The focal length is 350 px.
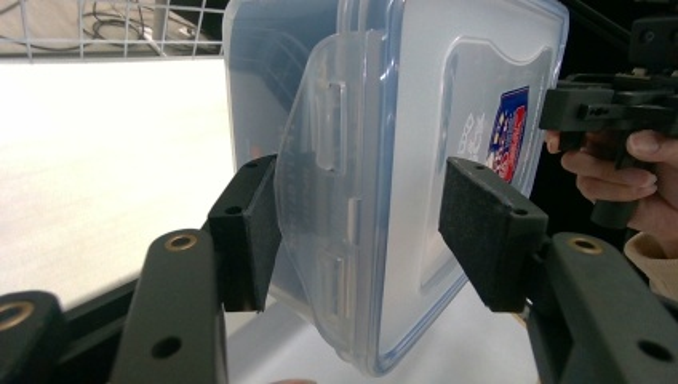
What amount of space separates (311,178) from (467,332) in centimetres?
45.9

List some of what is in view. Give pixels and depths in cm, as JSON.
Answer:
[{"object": "container", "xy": [424, 88], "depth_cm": 10.7}]

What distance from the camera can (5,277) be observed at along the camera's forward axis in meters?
0.280

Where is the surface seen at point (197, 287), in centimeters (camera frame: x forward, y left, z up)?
(5.9, 2.4, -1.6)

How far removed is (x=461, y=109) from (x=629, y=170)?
0.181 meters

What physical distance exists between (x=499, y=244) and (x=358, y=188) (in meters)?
0.038

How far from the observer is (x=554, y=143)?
26.0cm

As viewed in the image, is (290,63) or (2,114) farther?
(2,114)

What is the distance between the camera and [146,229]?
35.8cm

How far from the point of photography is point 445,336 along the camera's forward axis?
0.451 metres

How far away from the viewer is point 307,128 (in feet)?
0.328

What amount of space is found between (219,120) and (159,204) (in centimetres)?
16.0

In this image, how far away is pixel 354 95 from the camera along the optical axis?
0.090 metres

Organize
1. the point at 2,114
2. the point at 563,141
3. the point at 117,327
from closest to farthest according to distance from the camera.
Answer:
the point at 117,327 < the point at 563,141 < the point at 2,114

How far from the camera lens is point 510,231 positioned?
0.251 ft

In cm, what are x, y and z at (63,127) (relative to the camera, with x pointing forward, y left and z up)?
(38.8, 31.1, 7.3)

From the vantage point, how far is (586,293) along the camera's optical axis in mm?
58

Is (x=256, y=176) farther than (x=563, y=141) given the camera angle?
No
